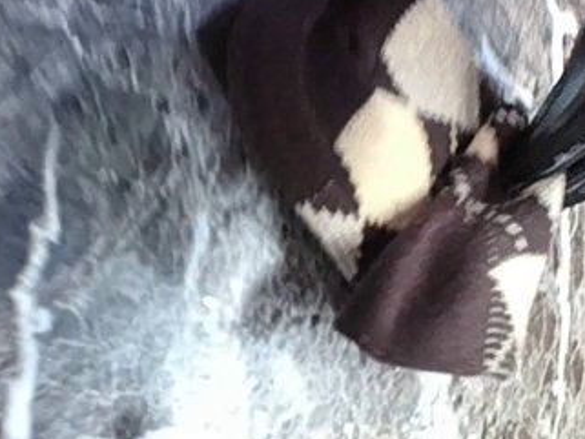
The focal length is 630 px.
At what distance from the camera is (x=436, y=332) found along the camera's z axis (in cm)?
12.1

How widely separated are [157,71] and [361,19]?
50 millimetres

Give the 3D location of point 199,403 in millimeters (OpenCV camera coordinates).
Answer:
(-19, 39, 127)

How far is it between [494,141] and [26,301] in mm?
123

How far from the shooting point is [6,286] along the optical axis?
0.107m

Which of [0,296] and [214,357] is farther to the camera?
[214,357]

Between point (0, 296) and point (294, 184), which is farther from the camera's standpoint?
point (294, 184)

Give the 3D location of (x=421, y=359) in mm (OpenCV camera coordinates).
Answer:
(25, 27, 118)

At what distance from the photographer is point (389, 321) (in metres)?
0.121

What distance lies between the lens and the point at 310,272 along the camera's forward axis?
0.474ft

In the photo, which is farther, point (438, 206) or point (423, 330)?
point (438, 206)

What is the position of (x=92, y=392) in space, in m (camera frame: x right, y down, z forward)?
(-0.038, 0.034, 0.115)

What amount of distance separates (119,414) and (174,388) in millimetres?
13

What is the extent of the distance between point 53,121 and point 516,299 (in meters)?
0.107

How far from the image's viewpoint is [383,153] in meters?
0.141

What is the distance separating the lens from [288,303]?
141mm

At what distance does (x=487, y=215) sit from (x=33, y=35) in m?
0.108

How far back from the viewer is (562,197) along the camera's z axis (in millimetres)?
151

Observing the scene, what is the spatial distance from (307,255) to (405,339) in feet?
0.115

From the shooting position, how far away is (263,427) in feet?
0.441

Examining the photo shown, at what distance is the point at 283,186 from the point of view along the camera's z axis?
135 mm
